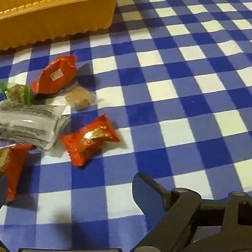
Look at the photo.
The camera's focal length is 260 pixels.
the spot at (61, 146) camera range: 24 cm
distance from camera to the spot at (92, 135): 22 cm
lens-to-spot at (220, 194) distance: 20 cm
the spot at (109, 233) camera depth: 18 cm
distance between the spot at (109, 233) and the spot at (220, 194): 9 cm
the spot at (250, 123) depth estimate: 24 cm
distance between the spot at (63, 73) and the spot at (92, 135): 9 cm
